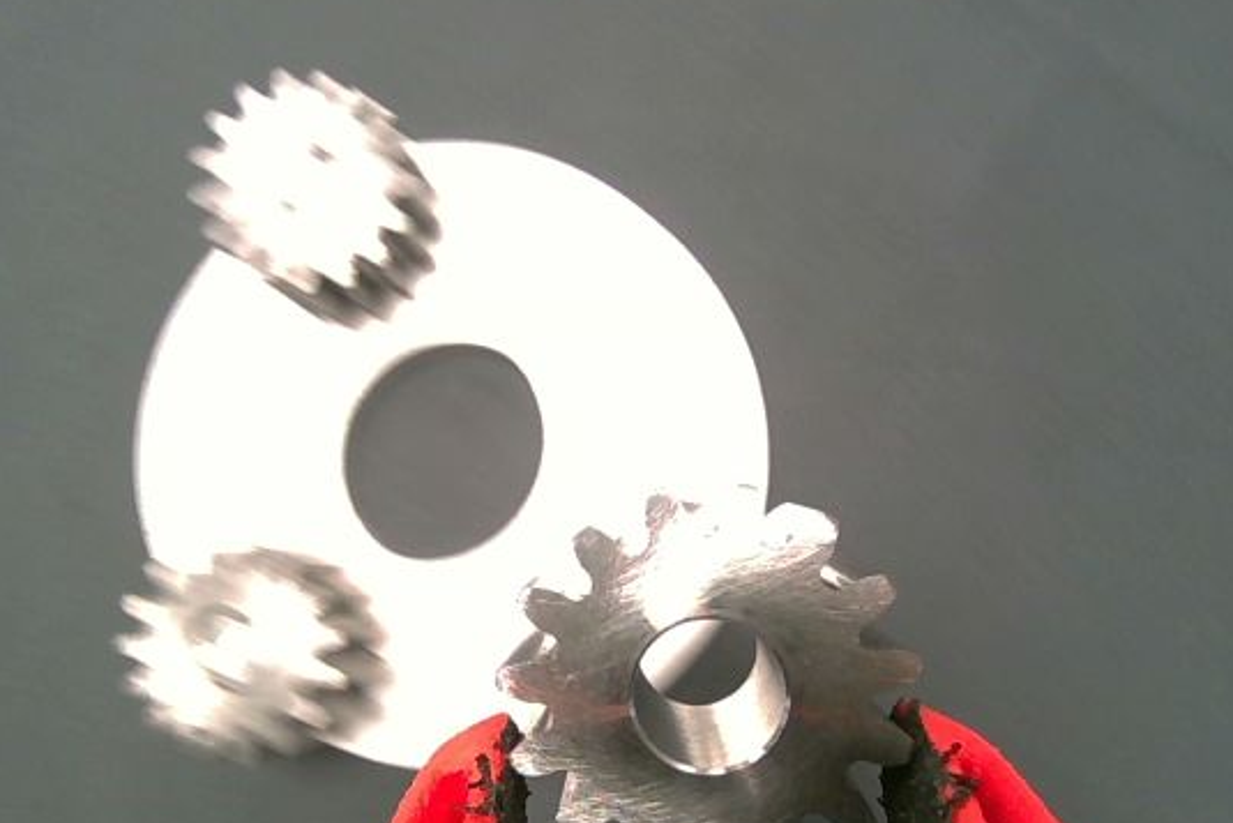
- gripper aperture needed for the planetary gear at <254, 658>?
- 46 mm
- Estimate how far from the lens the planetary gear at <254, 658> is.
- 167 mm
